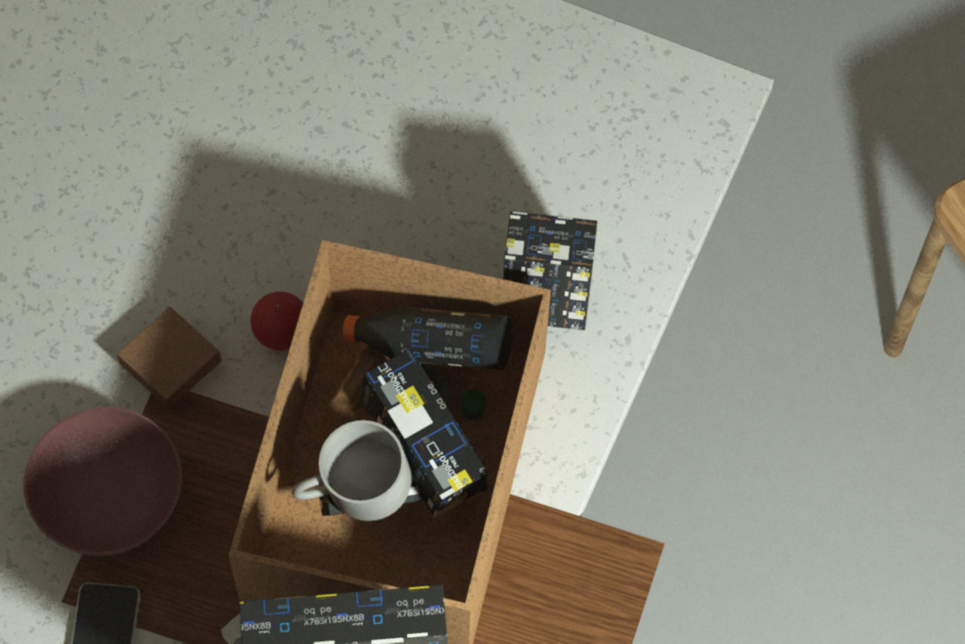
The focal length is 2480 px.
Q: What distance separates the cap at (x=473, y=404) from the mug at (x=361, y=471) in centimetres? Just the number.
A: 20
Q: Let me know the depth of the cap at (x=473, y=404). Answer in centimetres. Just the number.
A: 282
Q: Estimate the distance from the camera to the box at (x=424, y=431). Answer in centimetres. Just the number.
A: 266
